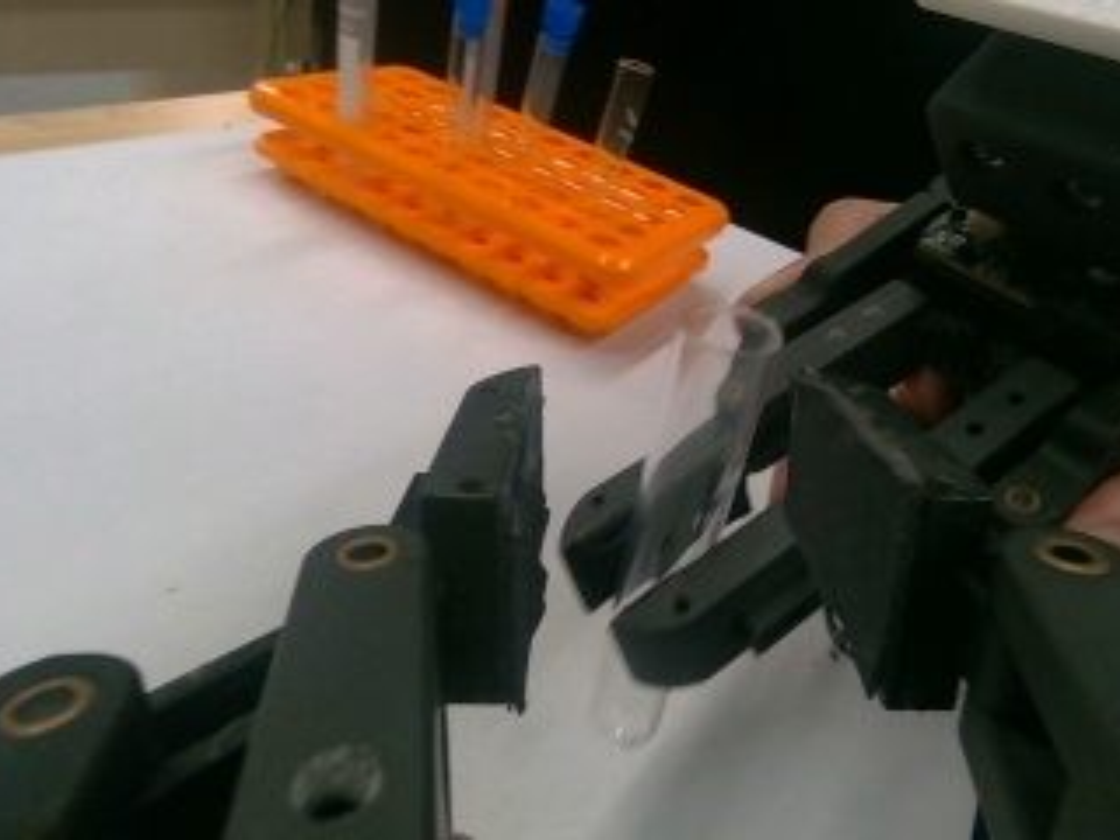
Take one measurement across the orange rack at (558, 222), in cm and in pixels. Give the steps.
Physical size ≈ 24.9 cm
Edge pixels: (257, 84), (682, 283)
Apparent size = √((682 − 257)² + (283 − 84)²) = 469 px
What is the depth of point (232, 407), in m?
0.27
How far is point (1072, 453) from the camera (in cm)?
12.7
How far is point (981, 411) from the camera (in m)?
0.14
